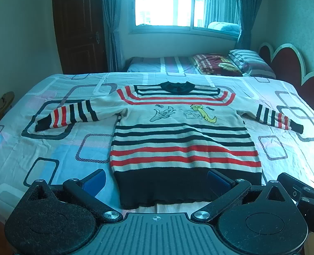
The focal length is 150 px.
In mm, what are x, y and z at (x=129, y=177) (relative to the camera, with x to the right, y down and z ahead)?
(-66, 117, 345)

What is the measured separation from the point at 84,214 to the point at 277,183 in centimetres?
12.0

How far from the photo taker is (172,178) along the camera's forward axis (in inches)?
13.51

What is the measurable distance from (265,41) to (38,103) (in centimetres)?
287.2

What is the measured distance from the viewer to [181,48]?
2034 mm

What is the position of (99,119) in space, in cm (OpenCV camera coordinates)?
(-20.2, -3.1, 51.4)

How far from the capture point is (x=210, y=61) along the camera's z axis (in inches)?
64.47

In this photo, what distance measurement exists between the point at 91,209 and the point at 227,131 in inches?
18.87

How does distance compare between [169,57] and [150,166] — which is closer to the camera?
[150,166]

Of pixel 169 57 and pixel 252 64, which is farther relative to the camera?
pixel 169 57

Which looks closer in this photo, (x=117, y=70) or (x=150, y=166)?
(x=150, y=166)

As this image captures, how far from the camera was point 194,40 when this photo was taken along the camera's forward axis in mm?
1949

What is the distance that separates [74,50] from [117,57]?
73.6 centimetres

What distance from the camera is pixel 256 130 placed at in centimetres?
46.9

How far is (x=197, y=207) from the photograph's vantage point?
0.29m

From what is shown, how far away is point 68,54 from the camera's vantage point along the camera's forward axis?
1911 millimetres

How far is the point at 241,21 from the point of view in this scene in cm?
161.6
